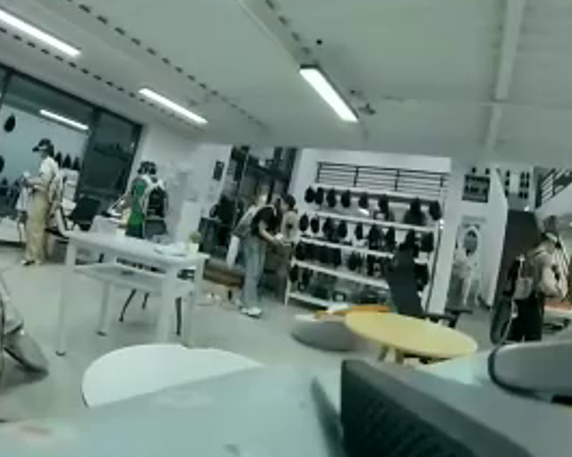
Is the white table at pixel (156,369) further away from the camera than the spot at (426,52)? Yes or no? no
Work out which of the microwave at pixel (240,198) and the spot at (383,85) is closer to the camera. not in this picture
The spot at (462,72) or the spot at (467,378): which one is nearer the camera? the spot at (467,378)
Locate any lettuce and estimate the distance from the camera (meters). not in the image
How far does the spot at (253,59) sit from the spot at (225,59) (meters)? 0.38m
